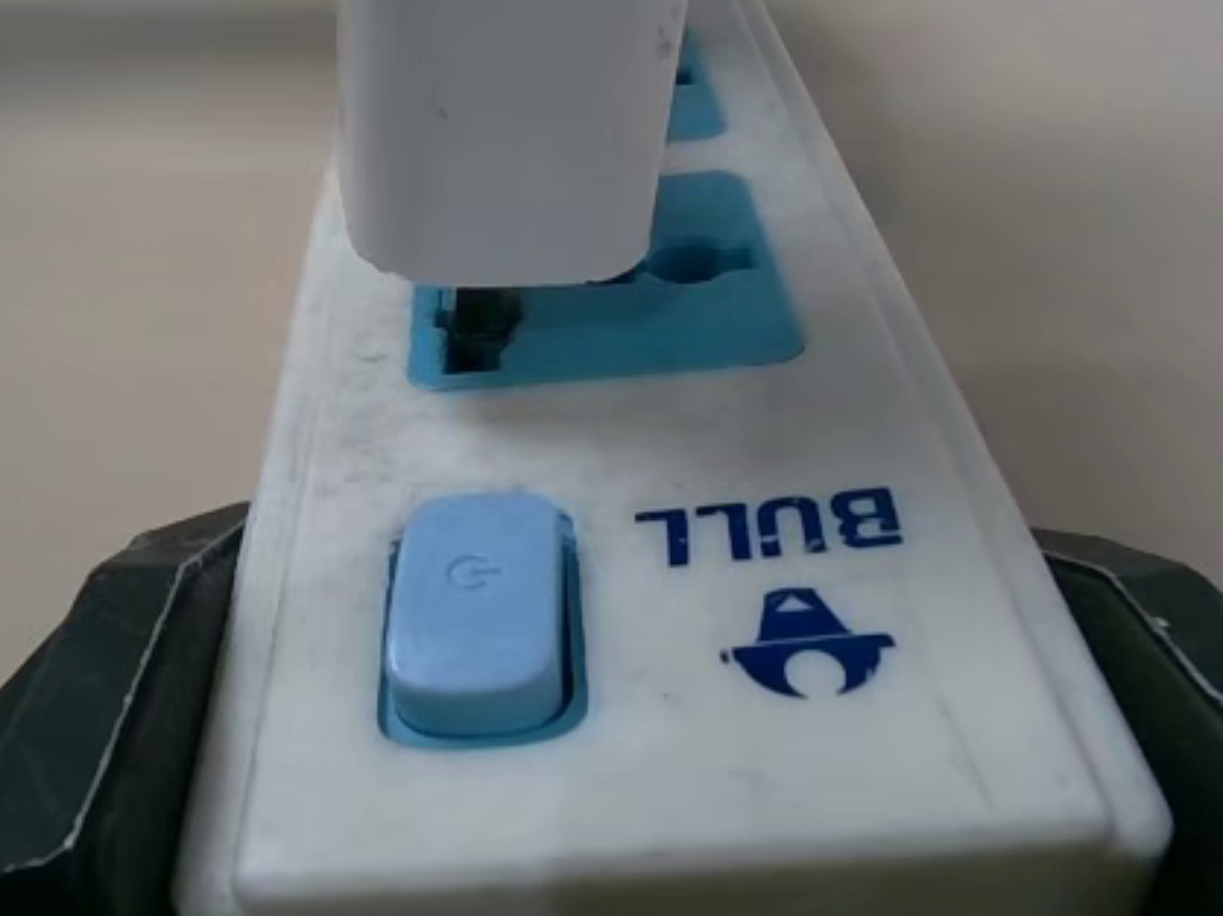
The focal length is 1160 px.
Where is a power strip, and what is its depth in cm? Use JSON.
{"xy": [849, 741], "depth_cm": 6.5}
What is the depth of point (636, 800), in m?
0.06
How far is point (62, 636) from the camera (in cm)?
6.9
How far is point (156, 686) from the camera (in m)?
0.07
